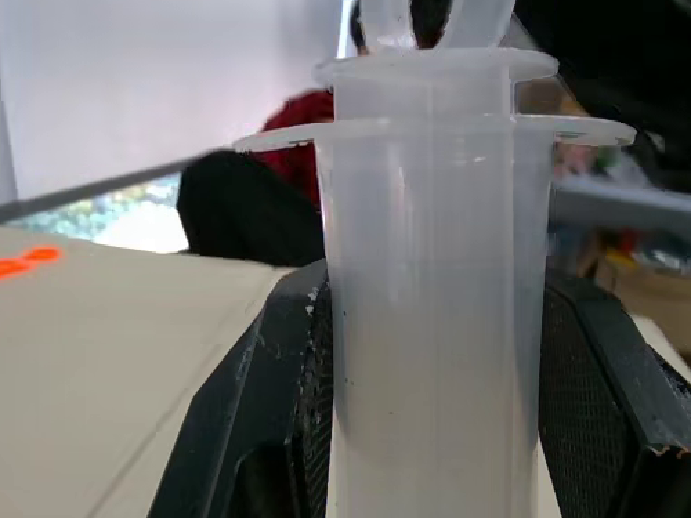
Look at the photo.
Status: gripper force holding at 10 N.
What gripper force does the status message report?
10 N
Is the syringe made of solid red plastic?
No, the syringe is a translucent whitish plastic.
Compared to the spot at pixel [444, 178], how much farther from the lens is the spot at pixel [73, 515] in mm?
199 mm.
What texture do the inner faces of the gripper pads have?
They have a fine, grid-like pattern of small bumps or ridges.
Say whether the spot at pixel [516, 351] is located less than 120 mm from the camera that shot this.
Yes.
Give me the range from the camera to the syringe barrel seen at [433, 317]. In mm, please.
80 mm.
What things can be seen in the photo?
A syringe, gripper fingers, a pale tabletop, orange marks, a person and cluttered shelves.
